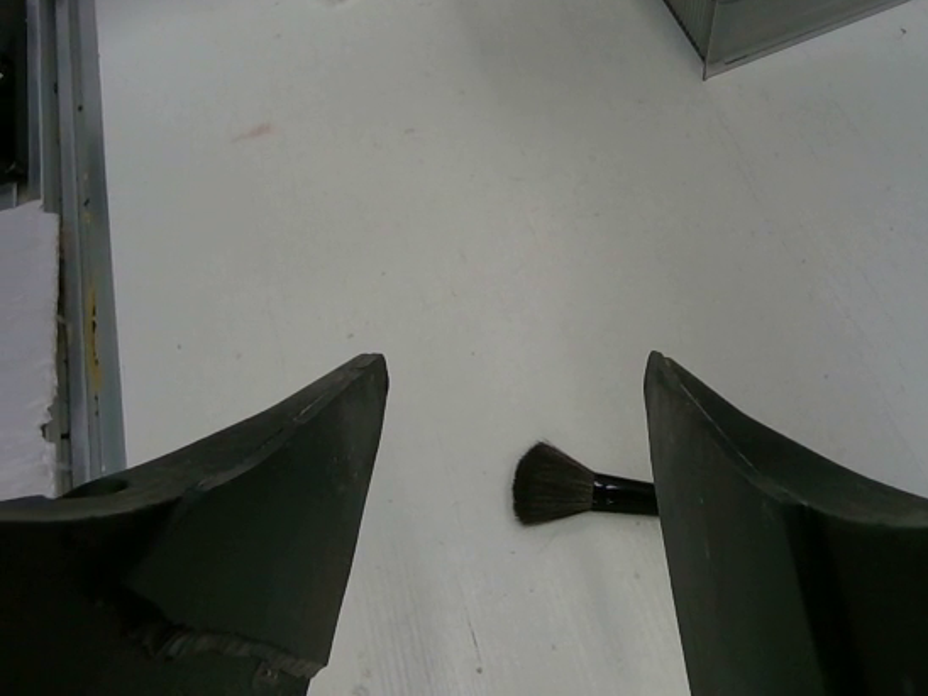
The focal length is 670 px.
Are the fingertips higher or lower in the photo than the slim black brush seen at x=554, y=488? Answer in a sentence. In the photo, the fingertips appear higher than the slim black brush seen at x=554, y=488.
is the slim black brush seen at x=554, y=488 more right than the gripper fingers yes
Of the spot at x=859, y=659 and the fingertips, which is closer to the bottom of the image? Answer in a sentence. The spot at x=859, y=659 is nearer the bottom of the image than the fingertips.
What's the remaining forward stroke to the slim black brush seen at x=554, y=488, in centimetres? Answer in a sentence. In the gripper's forward direction, the gap from the tips to the slim black brush seen at x=554, y=488 measures 5.0 centimetres.
